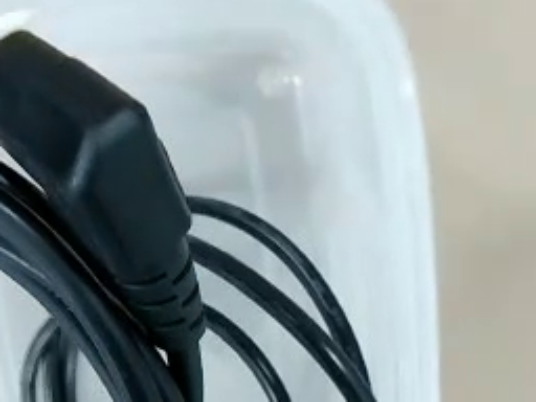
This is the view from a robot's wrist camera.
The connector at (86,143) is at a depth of 0.10 m.
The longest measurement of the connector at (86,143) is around 0.05 m.
